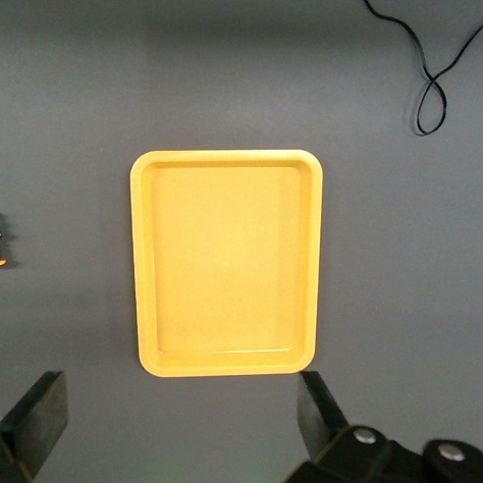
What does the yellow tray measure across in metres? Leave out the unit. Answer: 0.262
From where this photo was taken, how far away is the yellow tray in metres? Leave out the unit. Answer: 0.579
